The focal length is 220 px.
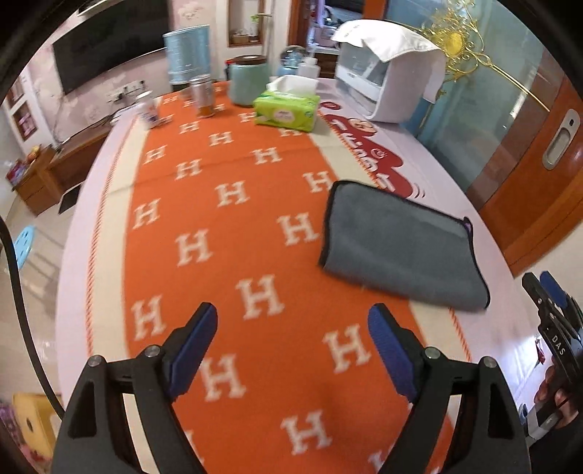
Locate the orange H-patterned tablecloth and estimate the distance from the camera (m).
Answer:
(226,233), 0.301 m

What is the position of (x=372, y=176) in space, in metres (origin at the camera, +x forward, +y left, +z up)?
(0.389, -0.155, 0.134)

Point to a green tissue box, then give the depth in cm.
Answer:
(286, 111), 41.0 cm

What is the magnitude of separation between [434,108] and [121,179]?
87.5 centimetres

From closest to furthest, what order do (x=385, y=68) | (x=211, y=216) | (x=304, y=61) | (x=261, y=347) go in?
1. (x=261, y=347)
2. (x=211, y=216)
3. (x=385, y=68)
4. (x=304, y=61)

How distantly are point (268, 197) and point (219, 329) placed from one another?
20.5 cm

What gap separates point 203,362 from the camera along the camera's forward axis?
0.701 feet

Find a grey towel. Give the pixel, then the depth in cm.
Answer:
(397, 241), 30.3 cm

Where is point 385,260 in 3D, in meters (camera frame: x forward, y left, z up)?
(0.278, -0.125, -0.017)

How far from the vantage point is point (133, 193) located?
329 millimetres

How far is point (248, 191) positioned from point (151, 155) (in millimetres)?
261

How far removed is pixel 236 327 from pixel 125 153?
48.0cm

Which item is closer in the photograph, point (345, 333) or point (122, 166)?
point (345, 333)

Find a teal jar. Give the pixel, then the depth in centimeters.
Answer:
(248, 84), 44.1 centimeters

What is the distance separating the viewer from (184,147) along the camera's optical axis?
39.9 centimetres

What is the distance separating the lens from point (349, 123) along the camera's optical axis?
0.495 m

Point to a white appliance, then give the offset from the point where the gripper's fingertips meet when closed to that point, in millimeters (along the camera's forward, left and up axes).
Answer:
(386, 73), offset (240, -226, 440)

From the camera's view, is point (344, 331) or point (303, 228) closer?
point (344, 331)

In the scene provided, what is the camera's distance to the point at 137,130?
442 millimetres

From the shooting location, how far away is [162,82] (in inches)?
50.45

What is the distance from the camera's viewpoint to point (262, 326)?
242mm

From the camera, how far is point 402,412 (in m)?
0.192
